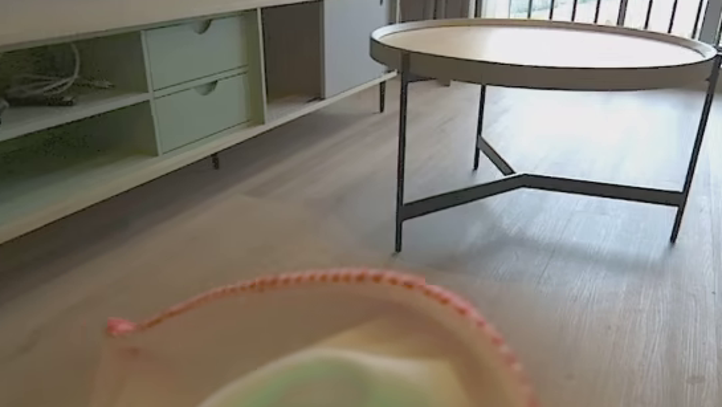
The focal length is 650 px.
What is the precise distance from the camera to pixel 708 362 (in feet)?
3.663

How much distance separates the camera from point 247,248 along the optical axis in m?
1.582

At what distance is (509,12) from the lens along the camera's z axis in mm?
3723

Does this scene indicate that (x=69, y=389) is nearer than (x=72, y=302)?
Yes

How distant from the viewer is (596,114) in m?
2.693

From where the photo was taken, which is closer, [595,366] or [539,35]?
[595,366]

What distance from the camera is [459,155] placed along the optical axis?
7.224 feet

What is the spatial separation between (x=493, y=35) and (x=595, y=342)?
80.9cm

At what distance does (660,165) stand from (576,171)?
291mm

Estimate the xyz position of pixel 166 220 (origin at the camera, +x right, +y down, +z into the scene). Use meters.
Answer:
(-0.514, 0.048, 1.751)

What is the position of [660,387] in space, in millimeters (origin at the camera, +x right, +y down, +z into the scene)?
(499, 307, 1055)

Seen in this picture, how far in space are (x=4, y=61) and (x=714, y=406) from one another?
1.555 meters

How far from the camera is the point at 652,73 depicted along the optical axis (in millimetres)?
1262

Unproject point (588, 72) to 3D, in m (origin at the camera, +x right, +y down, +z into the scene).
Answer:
(0.430, -0.246, 1.241)

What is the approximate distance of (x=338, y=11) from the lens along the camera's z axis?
2.246m

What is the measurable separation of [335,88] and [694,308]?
1425 mm

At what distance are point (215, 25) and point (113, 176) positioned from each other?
1.635ft

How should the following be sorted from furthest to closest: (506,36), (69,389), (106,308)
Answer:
(506,36) > (106,308) > (69,389)

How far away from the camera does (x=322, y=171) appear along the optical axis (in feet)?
6.910

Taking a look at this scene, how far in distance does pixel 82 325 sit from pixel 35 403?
242 mm

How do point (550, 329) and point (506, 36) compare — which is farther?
point (506, 36)

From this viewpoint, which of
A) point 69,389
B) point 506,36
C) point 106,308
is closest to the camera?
point 69,389

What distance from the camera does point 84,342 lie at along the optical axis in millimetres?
1215
